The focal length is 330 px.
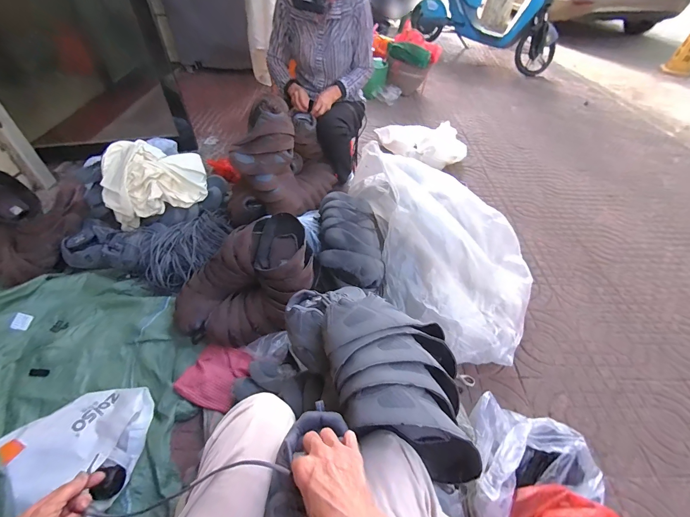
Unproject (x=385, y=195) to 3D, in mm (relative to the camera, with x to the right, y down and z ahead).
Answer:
(126, -196, 1013)

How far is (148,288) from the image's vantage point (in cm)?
108.6

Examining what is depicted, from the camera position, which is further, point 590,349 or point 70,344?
point 590,349

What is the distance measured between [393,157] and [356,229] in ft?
0.91

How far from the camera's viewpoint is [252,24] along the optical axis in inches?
69.77

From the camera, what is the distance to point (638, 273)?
123.9 cm

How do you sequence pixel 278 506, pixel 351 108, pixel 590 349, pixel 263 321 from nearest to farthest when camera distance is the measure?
pixel 278 506
pixel 263 321
pixel 590 349
pixel 351 108

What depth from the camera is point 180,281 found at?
3.450 feet

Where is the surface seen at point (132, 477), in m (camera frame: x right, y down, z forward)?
(-0.473, 0.486, 0.726)

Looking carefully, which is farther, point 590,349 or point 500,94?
point 500,94

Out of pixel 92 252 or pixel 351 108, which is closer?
pixel 92 252

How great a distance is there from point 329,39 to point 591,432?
148.2cm

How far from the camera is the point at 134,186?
3.595 ft

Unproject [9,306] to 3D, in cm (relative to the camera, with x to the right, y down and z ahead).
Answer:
(-96.4, 13.7, 93.7)

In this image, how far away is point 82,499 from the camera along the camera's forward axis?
0.40 meters

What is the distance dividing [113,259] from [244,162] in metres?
0.54

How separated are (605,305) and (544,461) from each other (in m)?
0.66

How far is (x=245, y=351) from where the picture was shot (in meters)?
0.94

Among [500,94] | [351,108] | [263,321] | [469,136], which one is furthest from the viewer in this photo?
[500,94]

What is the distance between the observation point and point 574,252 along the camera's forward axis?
1.32m

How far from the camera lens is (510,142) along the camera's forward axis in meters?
1.93

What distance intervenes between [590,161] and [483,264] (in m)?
1.31

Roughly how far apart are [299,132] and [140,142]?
55.7 cm
